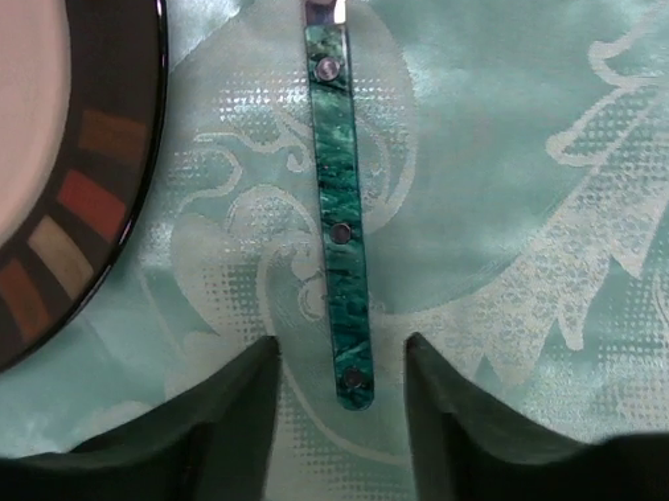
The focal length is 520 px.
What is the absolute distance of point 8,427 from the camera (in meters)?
0.18

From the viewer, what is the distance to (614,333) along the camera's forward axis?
15.0cm

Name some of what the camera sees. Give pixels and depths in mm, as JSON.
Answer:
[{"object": "green-handled knife", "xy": [335, 210], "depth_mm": 153}]

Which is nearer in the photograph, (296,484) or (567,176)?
(567,176)

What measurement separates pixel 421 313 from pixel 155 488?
4.16 inches

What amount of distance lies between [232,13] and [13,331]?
0.11 m

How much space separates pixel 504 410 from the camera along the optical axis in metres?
0.09

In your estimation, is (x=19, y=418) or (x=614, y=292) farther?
(x=19, y=418)

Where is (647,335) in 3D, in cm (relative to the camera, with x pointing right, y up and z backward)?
(9.3, -2.5, -14.8)

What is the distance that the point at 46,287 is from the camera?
0.15 meters

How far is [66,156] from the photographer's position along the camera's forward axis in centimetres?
15.3

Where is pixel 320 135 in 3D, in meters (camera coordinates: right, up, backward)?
(-0.004, 0.032, -0.150)

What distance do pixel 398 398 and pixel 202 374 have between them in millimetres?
63

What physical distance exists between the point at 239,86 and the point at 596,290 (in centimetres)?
11.9

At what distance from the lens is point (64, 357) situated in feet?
0.57

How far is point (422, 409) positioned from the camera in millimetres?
117

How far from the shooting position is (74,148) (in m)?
0.15
